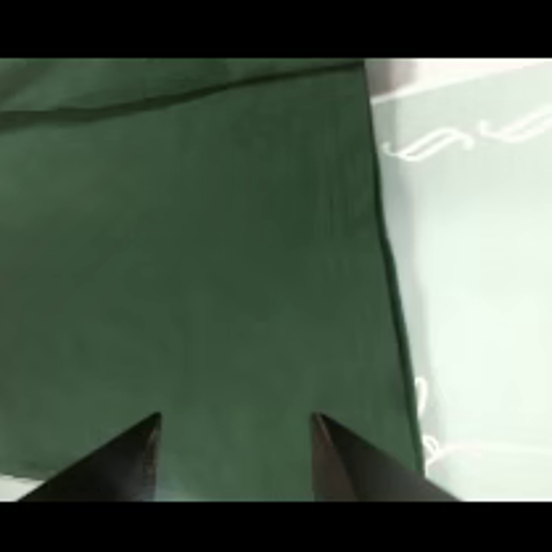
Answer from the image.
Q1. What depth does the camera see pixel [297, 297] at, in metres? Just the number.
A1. 0.274

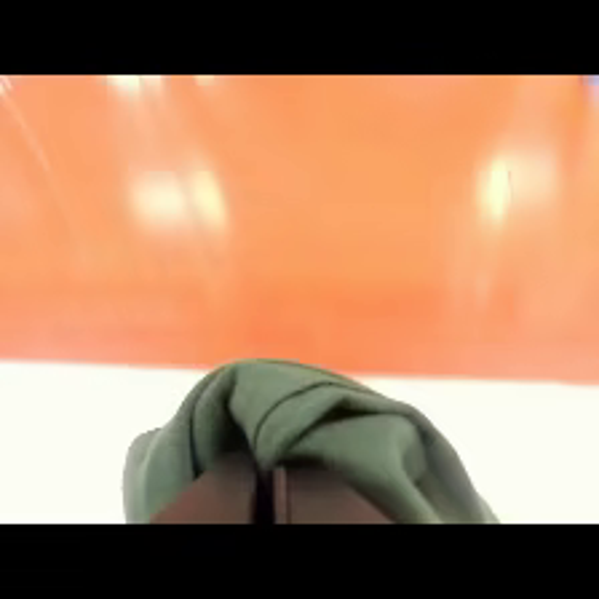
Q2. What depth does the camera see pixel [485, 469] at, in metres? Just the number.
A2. 0.607

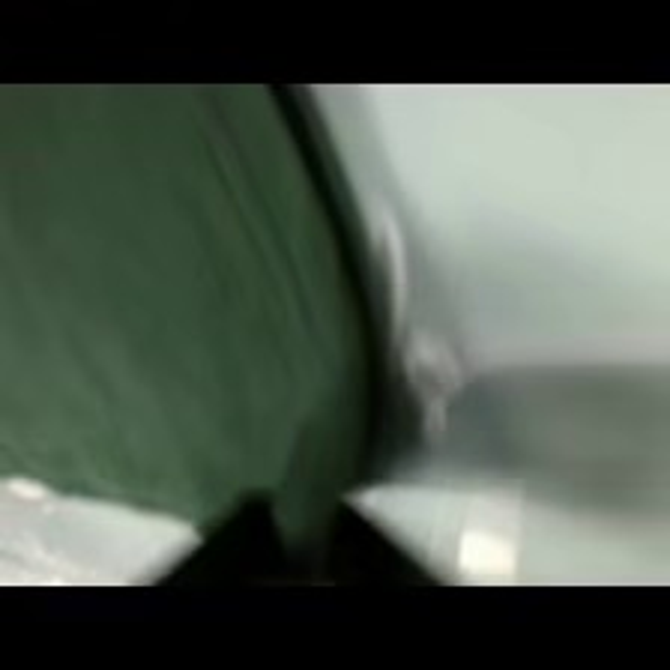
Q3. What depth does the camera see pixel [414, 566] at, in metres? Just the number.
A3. 0.137

